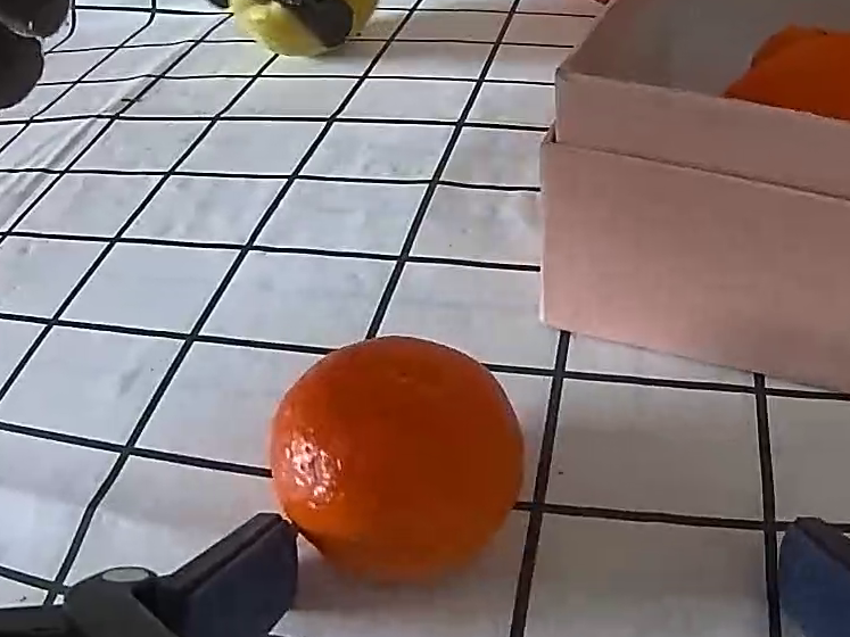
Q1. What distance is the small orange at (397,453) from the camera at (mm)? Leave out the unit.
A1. 137

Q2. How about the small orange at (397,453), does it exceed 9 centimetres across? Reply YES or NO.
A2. NO

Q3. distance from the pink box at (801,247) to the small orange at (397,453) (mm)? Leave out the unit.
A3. 94

